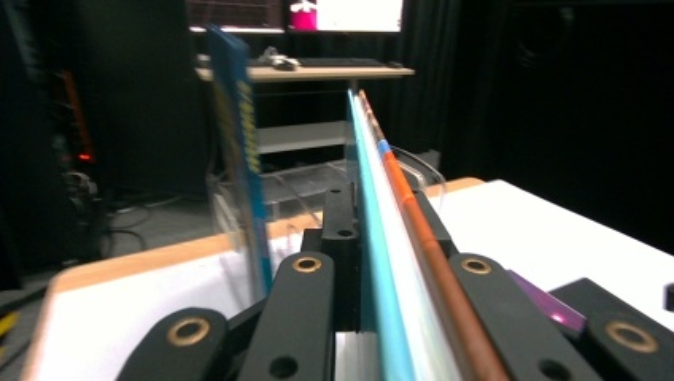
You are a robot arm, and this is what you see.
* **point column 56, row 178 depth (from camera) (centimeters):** 125.0
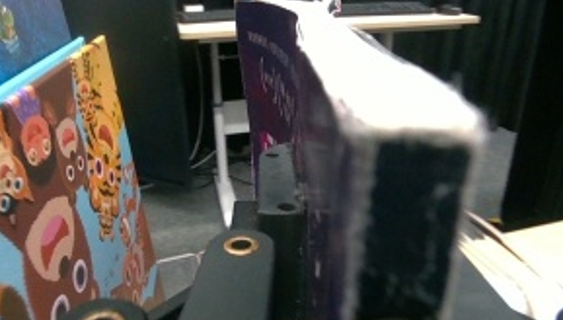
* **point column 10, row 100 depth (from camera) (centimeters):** 11.1
